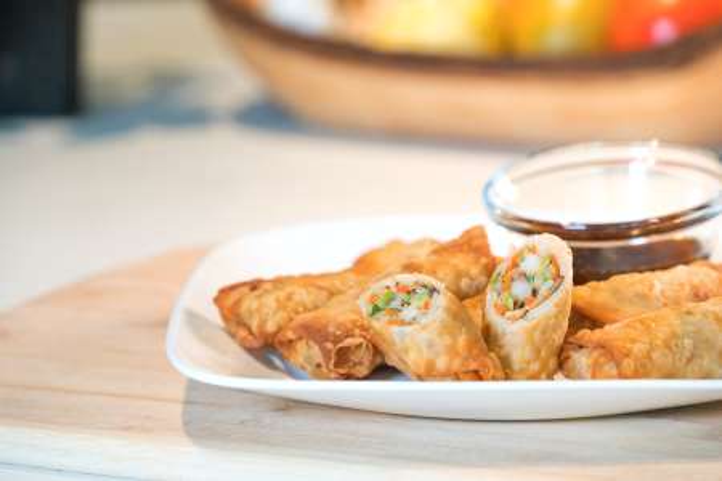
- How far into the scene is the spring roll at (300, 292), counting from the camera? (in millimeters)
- roughly 706 mm
